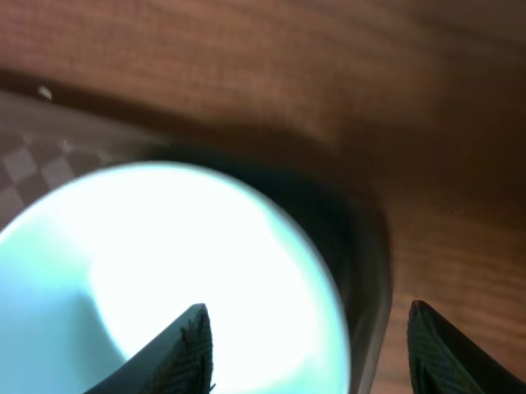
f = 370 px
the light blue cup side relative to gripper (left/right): left
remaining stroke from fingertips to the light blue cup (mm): 61
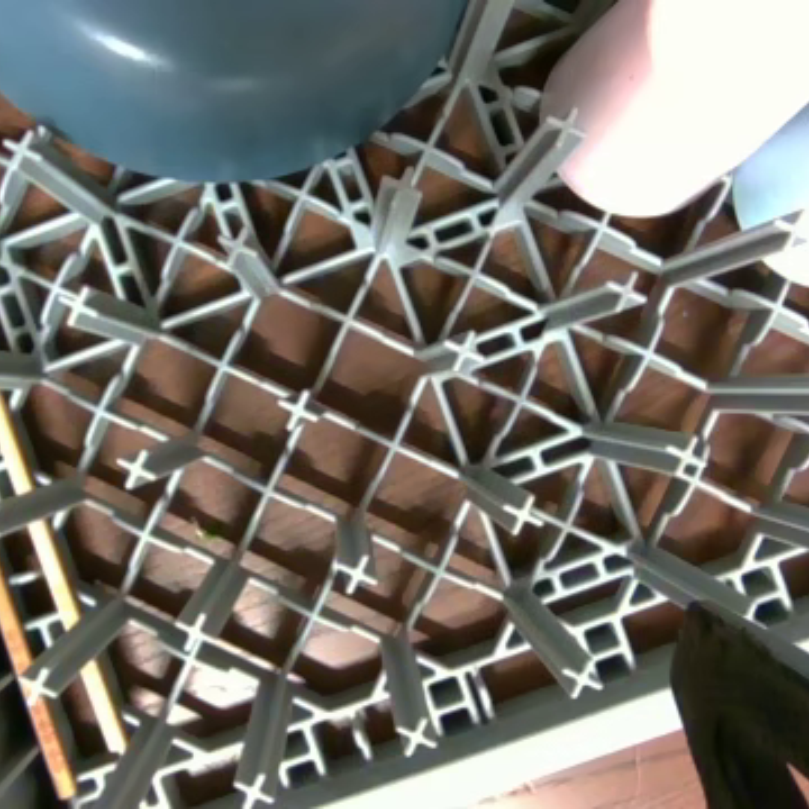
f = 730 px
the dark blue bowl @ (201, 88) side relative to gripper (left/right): left
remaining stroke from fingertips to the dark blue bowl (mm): 169
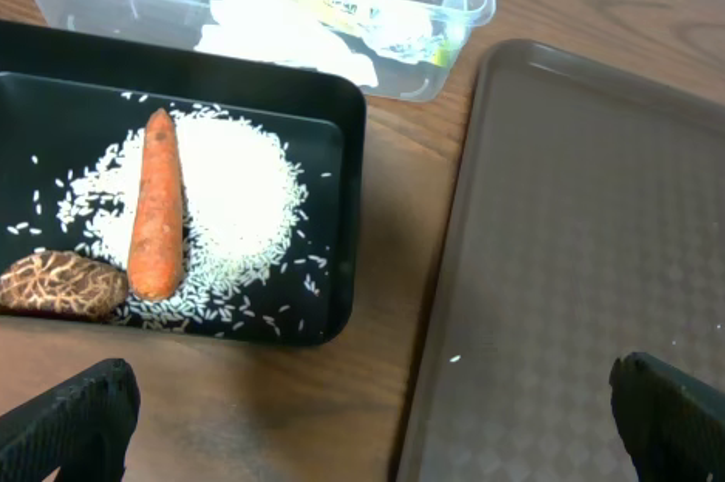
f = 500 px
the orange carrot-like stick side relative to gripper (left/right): left
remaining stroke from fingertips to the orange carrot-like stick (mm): 177
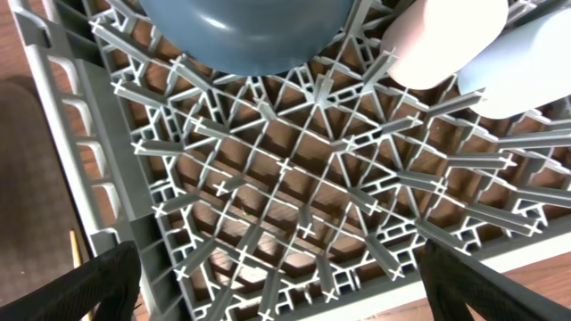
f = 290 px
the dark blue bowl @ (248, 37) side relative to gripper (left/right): left
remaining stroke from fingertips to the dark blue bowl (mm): 171
